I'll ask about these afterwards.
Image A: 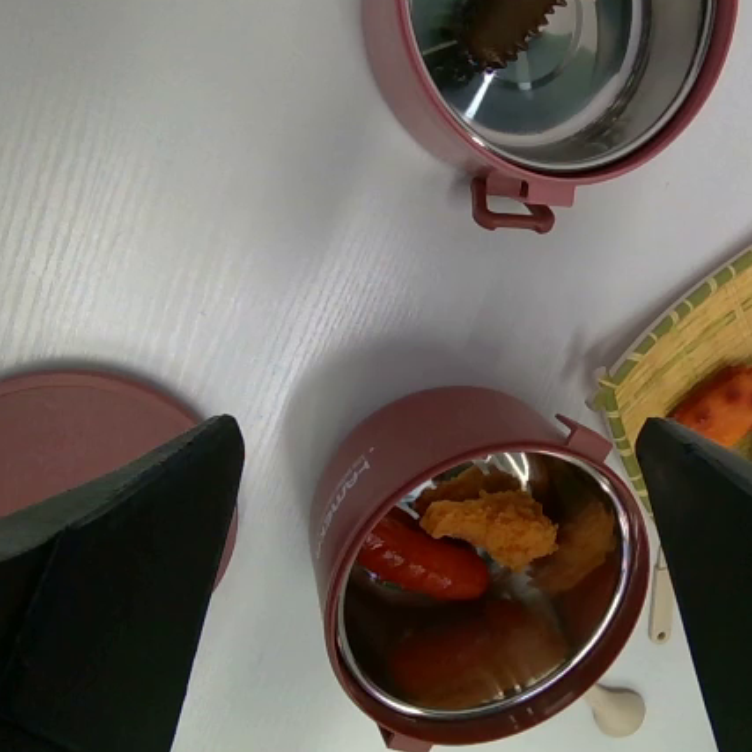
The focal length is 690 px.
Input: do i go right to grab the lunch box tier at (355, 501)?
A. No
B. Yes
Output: A
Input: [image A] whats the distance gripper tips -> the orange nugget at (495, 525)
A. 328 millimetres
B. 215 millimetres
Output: B
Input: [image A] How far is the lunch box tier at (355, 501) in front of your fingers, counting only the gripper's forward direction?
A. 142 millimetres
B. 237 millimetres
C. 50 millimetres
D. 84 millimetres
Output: C
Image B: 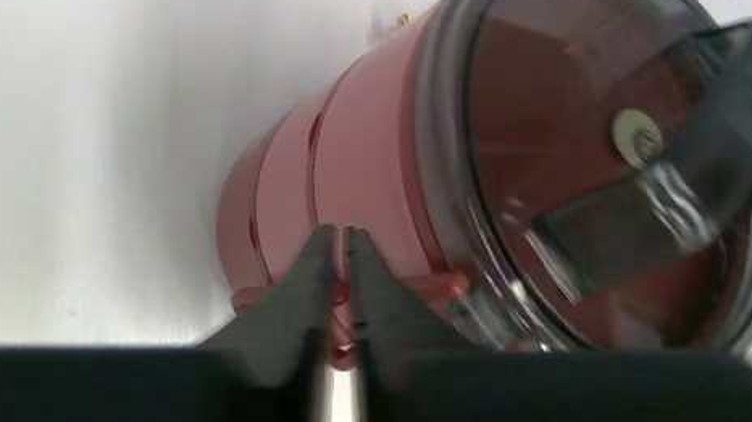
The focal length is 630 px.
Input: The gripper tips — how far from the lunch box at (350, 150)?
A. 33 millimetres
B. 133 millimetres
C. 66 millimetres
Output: C
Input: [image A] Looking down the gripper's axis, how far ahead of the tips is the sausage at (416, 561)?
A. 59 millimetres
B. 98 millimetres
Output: A
